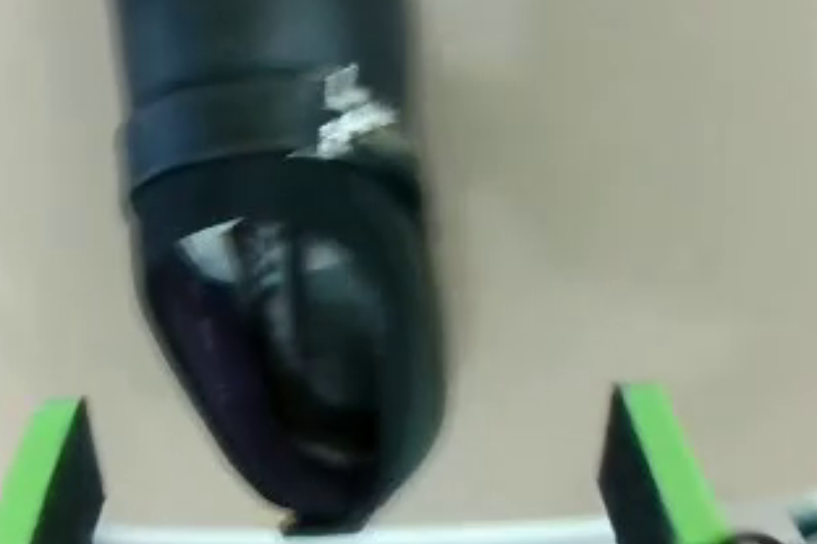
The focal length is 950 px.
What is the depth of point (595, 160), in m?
0.309
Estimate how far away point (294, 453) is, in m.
0.256
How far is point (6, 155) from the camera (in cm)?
34.6
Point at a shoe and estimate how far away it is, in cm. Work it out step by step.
Position in the image: (255, 58)
Opposite edges: (124, 102), (410, 71)
Size in pixels = sqrt((410 - 124)^2 + (102 - 71)^2) = 288 px
Actual size ≈ 8.0 cm
Depth = focal length * actual size / size in pixels = 950 * 8.0 / 288 = 26.4 cm
